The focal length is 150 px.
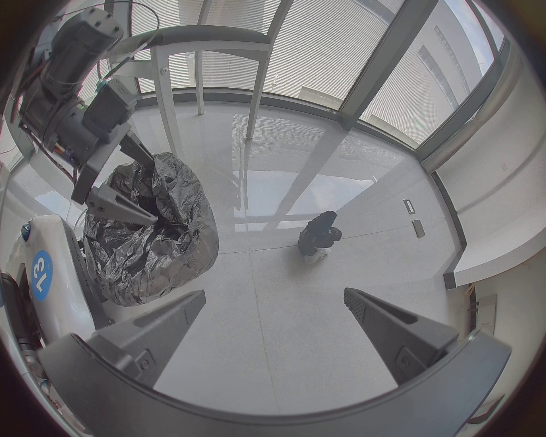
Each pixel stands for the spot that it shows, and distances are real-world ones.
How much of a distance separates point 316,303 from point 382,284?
1.098 feet

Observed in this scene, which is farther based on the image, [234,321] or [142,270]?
[234,321]

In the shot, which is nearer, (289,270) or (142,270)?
(142,270)

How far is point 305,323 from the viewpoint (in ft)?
1.264

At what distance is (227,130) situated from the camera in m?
0.632

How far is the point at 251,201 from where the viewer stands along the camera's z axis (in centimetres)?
50.8

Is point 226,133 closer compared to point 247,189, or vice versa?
point 247,189

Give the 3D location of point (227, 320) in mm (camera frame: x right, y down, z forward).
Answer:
(-123, 278, 343)

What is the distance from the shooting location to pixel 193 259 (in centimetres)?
18.5

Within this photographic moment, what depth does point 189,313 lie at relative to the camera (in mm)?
68

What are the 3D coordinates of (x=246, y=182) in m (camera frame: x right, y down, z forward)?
(-0.099, -0.135, 0.535)

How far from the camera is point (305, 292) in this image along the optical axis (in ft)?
1.392

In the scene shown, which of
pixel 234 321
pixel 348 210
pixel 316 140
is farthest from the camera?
pixel 316 140

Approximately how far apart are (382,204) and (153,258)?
957 millimetres

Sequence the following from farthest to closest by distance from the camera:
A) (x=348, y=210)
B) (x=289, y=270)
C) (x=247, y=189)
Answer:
(x=348, y=210) → (x=247, y=189) → (x=289, y=270)

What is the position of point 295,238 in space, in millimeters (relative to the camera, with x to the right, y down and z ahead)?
(76, 67, 491)

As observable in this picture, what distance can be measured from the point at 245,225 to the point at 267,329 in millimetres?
320

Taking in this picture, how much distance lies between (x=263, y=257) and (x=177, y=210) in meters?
0.309

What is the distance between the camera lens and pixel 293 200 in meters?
0.554

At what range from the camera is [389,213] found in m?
0.691

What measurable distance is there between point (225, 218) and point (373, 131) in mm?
1453

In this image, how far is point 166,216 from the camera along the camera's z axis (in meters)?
0.187

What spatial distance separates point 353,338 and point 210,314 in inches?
19.10
